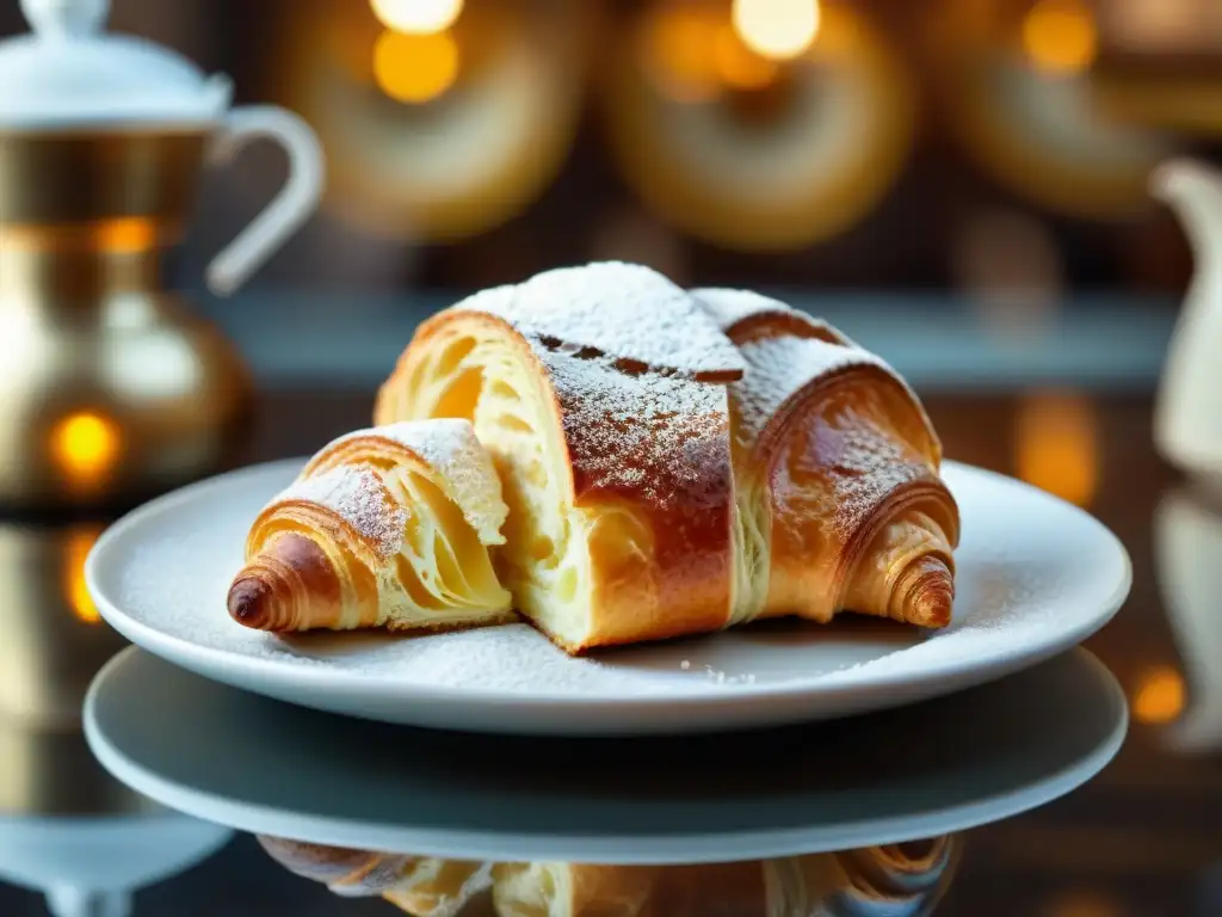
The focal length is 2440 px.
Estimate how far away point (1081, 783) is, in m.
0.444
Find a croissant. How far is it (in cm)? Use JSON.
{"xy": [594, 447], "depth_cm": 48.6}
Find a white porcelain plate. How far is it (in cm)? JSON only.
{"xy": [628, 688], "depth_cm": 45.9}
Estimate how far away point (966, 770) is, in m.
0.446
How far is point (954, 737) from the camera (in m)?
0.460
